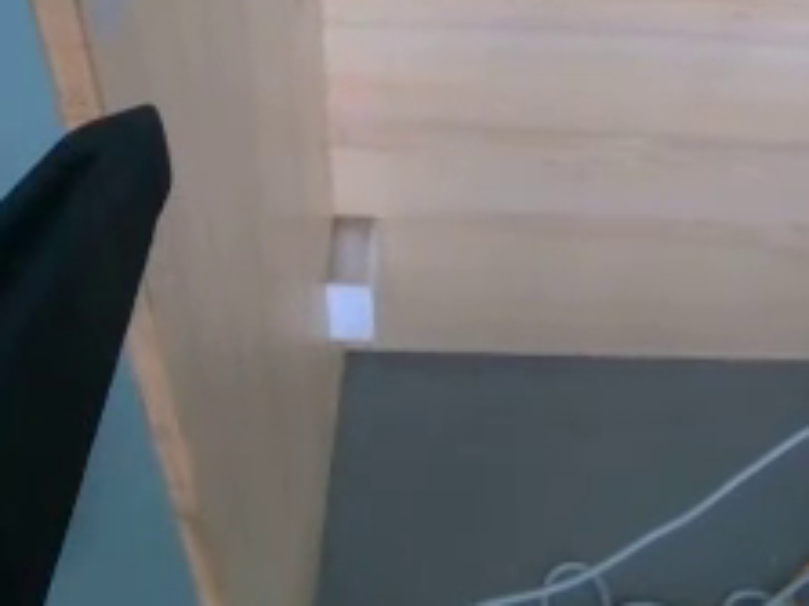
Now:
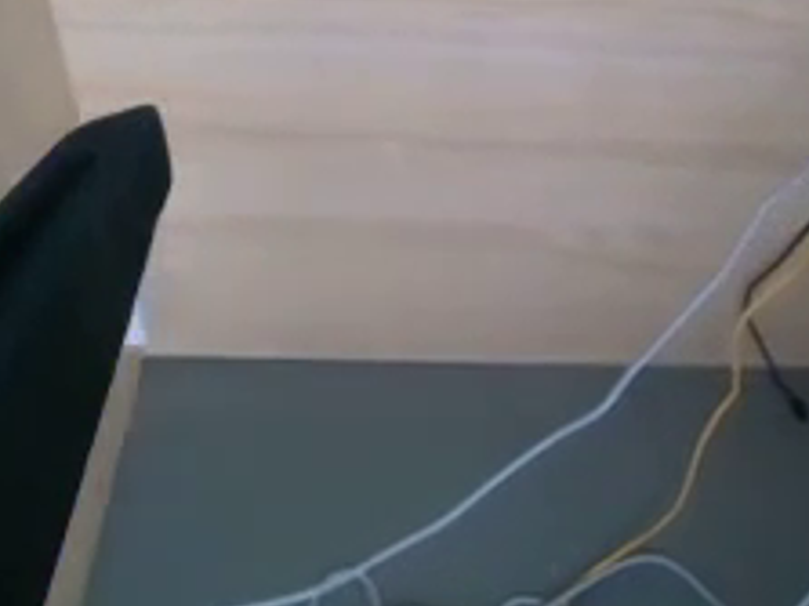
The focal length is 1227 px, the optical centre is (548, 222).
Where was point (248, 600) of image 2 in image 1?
[481, 595]
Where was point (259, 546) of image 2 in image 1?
[485, 541]
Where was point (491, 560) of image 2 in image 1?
[713, 555]
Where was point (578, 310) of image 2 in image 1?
[782, 306]
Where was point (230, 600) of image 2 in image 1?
[463, 595]
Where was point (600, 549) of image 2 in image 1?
out of view
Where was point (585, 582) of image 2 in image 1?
[807, 575]
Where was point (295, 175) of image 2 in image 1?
[532, 173]
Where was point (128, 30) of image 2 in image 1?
[396, 29]
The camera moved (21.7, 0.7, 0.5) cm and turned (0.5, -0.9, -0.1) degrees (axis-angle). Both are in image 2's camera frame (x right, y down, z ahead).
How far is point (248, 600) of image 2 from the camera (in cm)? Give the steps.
Match in image 1: (481, 595)
Lens distortion: small
Corrected for the turn = (481, 595) rotated by (-0.5, 0.9, 0.1) degrees = (500, 606)
Shift in x = 500 − 248 = 252 px
Pixels from centre = 500 − 548 = -48 px
Depth = (focal length × move right − pixels from centre × move ahead) / shift = (1227 × 21.7 − (-48) × 0.5) / 252 = (26625.9 − (-24)) / 252 = 26649.9 / 252 = 105.8 cm
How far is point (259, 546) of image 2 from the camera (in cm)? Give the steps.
Match in image 1: (485, 541)
Lens distortion: small
Corrected for the turn = (485, 541) rotated by (-0.5, 0.9, 0.1) degrees = (504, 552)
Shift in x = 504 − 259 = 245 px
Pixels from centre = 504 − 548 = -44 px
Depth = (focal length × move right − pixels from centre × move ahead) / shift = (1227 × 21.7 − (-44) × 0.5) / 245 = (26625.9 − (-22)) / 245 = 26647.9 / 245 = 108.8 cm
